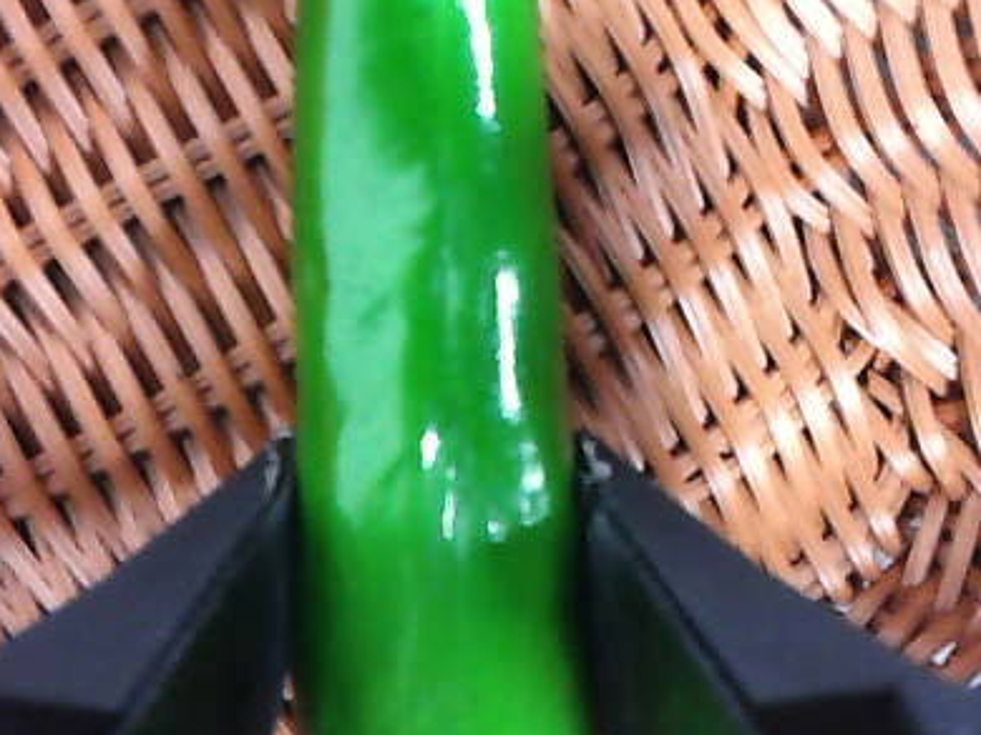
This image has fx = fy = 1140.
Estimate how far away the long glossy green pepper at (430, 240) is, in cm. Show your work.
True size ≈ 2.5 cm
Endpoints: (296, 245), (555, 236)
Size in the image = √((555 − 296)² + (245 − 236)²) = 259 px
Depth = focal length × true size / size in the image = 1140 × 2.5 / 259 = 11.0 cm
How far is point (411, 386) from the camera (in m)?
0.104
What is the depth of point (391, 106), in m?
0.105
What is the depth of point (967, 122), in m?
0.122
